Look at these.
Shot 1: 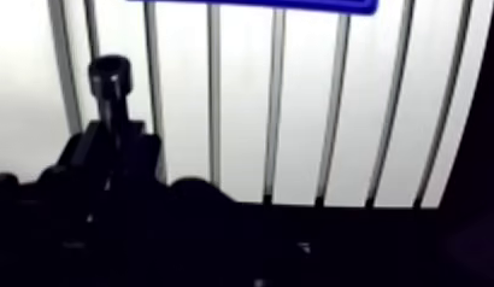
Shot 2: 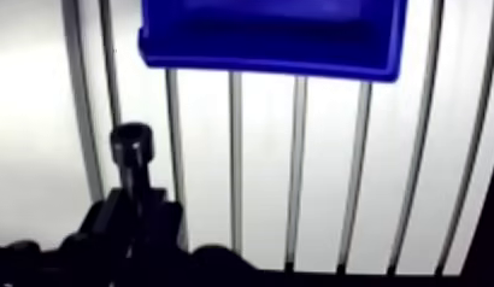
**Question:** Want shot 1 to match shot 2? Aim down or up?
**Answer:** Up

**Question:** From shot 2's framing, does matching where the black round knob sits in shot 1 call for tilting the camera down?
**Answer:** Yes

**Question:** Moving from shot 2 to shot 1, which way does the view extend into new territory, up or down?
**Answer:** Down

